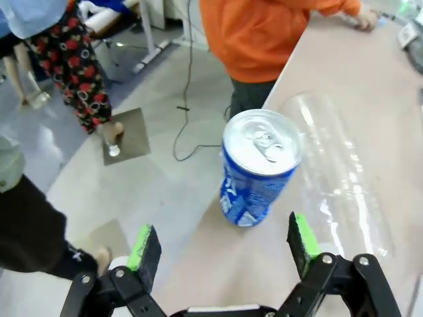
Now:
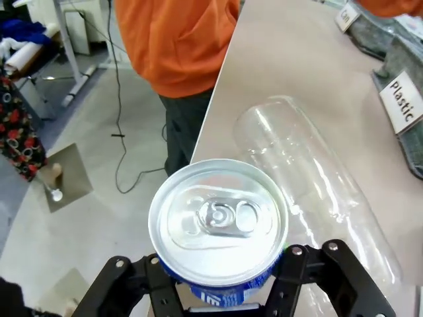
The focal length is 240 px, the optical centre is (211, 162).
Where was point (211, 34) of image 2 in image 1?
[283, 31]
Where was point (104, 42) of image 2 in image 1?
[180, 20]
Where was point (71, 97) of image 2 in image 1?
[142, 65]
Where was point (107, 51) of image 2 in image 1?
[182, 29]
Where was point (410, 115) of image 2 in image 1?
out of view
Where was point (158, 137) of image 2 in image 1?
[220, 116]
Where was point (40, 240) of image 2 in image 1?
[89, 188]
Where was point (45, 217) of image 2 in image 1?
[98, 168]
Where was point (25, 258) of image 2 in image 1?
[69, 202]
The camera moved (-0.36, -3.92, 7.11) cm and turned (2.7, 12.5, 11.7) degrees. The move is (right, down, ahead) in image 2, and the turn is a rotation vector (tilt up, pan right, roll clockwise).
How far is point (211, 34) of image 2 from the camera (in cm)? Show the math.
In image 1: (283, 31)
Lens distortion: too large to triangulate
Depth by eye ~ 47.1 cm
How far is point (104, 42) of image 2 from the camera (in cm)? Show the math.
In image 1: (180, 20)
Lens distortion: too large to triangulate
Depth by eye ~ 189.8 cm
